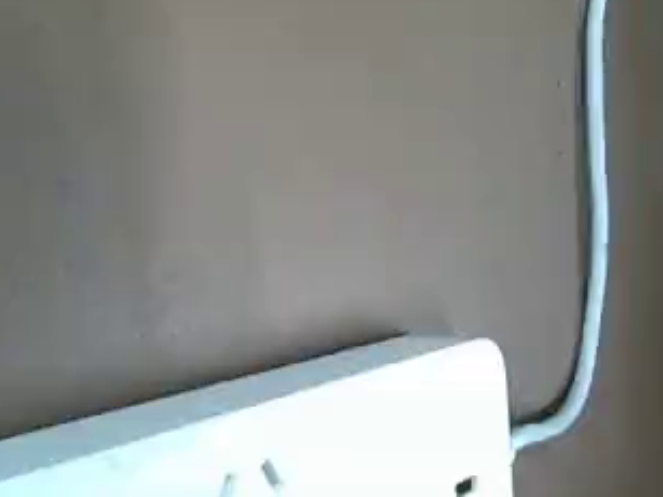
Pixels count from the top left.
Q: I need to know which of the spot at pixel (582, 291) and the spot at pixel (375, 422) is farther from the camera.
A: The spot at pixel (582, 291)
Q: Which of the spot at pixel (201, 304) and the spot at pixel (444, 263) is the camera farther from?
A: The spot at pixel (444, 263)
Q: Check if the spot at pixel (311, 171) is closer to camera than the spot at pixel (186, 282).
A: No
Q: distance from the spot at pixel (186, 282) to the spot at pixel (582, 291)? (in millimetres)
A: Roughly 227 millimeters
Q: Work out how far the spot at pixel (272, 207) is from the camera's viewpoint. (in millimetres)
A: Roughly 223 millimeters
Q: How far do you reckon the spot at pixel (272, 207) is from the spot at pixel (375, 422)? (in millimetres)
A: Roughly 62 millimeters
